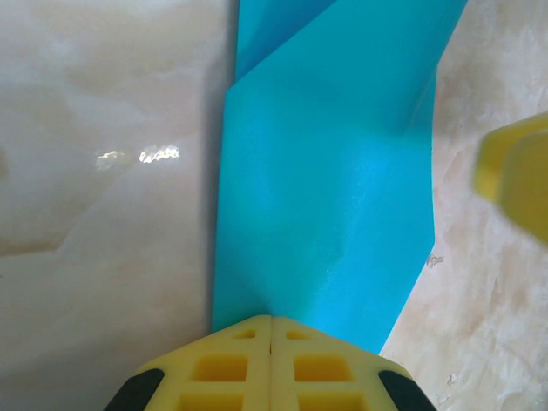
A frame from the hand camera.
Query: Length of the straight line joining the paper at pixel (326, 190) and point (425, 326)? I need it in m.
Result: 0.089 metres
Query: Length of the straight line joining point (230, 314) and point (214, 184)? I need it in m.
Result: 0.034 metres
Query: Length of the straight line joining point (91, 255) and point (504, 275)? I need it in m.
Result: 0.216 metres
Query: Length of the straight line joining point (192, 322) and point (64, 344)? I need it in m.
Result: 0.027 metres
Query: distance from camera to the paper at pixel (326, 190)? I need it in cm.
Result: 10.2 centimetres
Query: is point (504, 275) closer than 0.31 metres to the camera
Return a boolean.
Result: true
